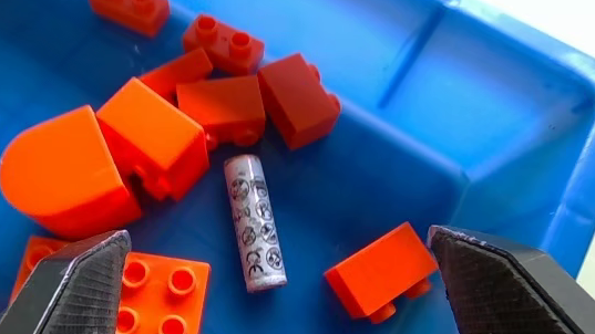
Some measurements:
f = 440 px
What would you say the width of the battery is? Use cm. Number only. 1.4
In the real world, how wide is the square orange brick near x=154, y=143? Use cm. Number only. 4.2
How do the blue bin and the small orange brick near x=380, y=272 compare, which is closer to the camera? small orange brick
